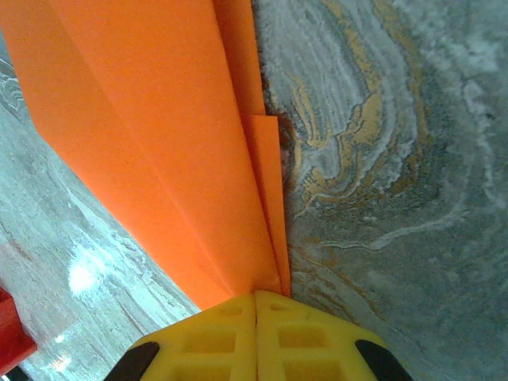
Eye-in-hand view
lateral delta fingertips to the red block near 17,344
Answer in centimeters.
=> left by 17.5 cm
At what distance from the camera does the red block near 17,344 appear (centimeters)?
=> roughly 22.5 cm
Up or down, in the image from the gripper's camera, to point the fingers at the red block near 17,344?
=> down
